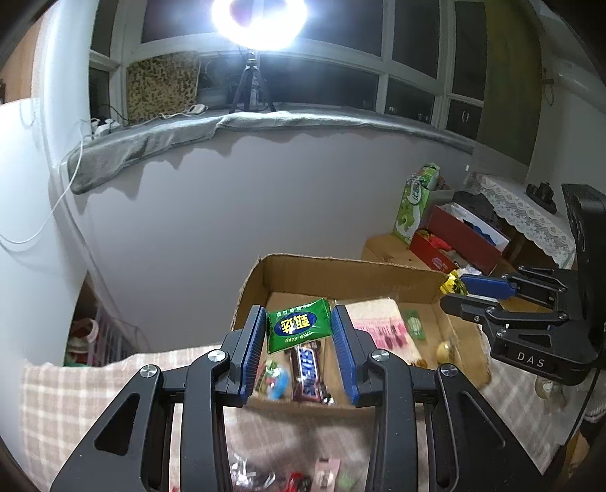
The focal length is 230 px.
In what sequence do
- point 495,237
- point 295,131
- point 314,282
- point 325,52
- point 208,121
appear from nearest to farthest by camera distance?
point 314,282, point 208,121, point 295,131, point 495,237, point 325,52

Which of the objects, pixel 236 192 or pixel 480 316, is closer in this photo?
pixel 480 316

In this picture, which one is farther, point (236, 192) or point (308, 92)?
point (308, 92)

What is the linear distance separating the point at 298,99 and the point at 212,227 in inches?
39.30

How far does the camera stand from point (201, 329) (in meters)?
0.785

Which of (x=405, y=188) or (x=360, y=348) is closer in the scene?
(x=360, y=348)

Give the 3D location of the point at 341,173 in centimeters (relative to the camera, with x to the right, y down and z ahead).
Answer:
(12.4, -22.9, 64.6)

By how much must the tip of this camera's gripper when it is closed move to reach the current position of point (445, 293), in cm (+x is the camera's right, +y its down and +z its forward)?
(12.2, 0.0, 3.4)

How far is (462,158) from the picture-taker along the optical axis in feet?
2.725

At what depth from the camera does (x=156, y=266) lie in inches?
22.57

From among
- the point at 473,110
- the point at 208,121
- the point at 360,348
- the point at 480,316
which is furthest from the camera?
the point at 473,110

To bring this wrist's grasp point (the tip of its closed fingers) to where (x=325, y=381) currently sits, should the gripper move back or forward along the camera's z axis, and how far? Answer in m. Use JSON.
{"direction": "forward", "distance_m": 0.080}

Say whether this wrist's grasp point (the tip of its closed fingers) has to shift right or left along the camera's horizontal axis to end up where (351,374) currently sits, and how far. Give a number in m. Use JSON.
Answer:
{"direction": "right", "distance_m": 0.018}

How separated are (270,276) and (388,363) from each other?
23.2cm

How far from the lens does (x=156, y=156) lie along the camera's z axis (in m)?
0.425

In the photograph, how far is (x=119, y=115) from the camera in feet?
2.301

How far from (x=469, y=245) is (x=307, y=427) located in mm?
758

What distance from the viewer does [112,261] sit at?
1.645 ft

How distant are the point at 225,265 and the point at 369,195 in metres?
0.511

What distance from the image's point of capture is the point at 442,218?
70.8cm

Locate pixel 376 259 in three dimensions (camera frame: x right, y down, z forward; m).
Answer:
(0.282, 0.029, 0.817)

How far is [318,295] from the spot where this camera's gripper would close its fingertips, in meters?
0.175

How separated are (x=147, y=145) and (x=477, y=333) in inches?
25.77

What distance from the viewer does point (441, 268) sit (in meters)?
0.691

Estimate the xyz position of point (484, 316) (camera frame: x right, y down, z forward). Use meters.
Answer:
(0.129, 0.045, 0.119)

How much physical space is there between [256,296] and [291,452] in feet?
0.579

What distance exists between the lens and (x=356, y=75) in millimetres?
1144
